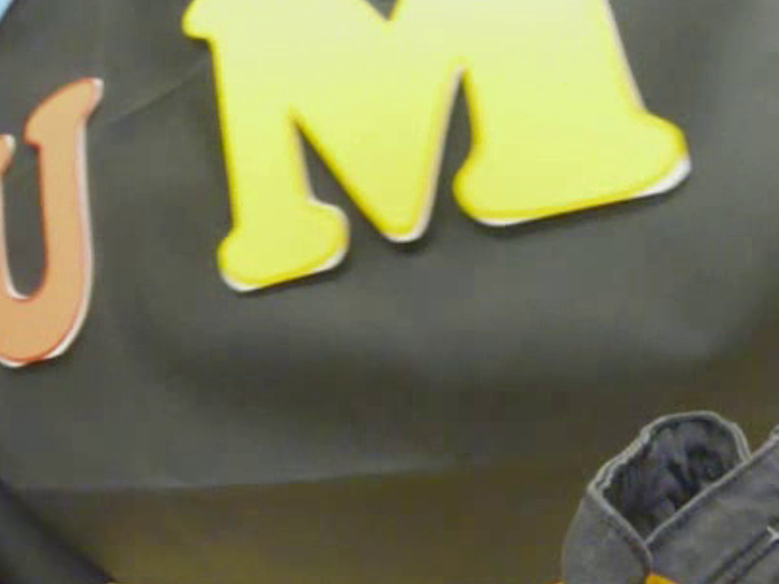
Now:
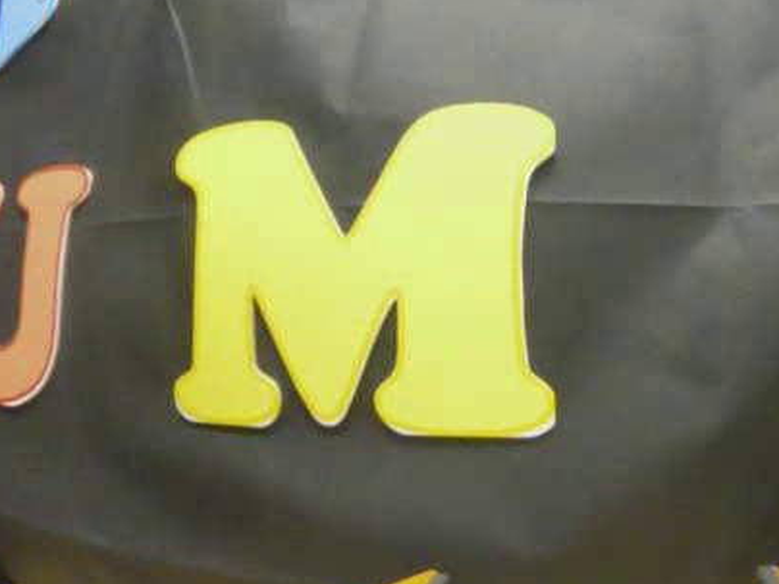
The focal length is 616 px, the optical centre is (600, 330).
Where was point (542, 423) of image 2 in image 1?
[674, 168]
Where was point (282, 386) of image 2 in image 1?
[345, 210]
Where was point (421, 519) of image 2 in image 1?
[543, 334]
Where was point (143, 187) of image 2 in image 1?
[156, 70]
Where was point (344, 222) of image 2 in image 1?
[384, 10]
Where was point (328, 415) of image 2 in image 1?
[405, 227]
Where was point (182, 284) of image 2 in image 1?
[211, 139]
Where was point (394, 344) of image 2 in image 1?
[470, 120]
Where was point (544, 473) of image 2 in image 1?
[687, 235]
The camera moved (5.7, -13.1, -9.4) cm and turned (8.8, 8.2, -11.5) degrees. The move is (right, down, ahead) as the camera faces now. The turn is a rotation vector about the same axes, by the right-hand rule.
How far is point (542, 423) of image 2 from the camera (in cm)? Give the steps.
In image 1: (674, 168)
Lens distortion: too large to triangulate
Depth by eye: about 49.6 cm
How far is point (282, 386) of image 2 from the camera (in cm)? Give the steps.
In image 1: (345, 210)
Lens distortion: too large to triangulate
Depth by eye: about 48.1 cm
